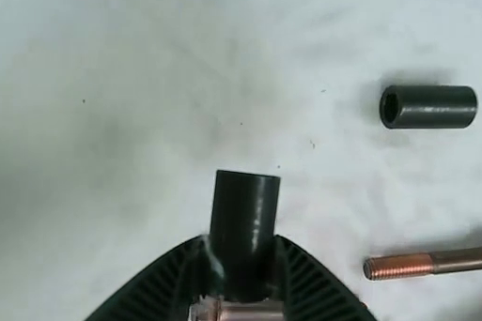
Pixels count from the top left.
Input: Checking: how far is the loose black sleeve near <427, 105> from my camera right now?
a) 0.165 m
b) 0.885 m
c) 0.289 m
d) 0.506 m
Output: a)
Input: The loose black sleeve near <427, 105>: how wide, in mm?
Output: 16 mm
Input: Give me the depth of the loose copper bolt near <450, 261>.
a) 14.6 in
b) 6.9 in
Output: b)
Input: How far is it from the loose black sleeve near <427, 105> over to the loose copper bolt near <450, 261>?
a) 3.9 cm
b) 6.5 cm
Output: b)
